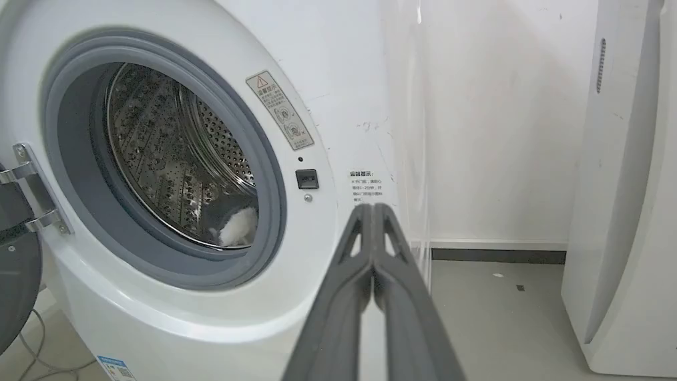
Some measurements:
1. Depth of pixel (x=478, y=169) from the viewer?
31.4 inches
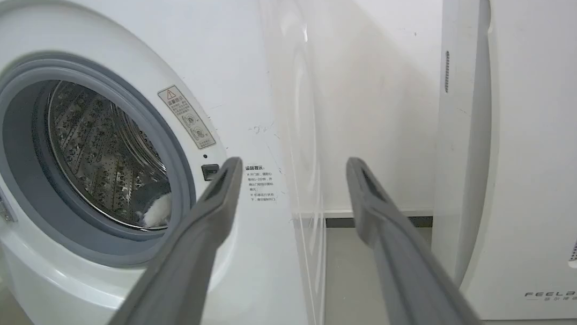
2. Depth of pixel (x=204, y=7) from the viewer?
9.5 inches
